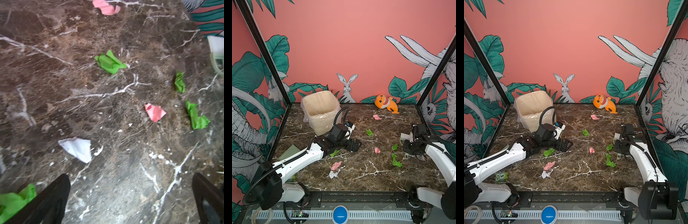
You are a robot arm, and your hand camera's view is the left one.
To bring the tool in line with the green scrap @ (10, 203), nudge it left.
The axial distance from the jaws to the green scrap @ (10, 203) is 3 centimetres.
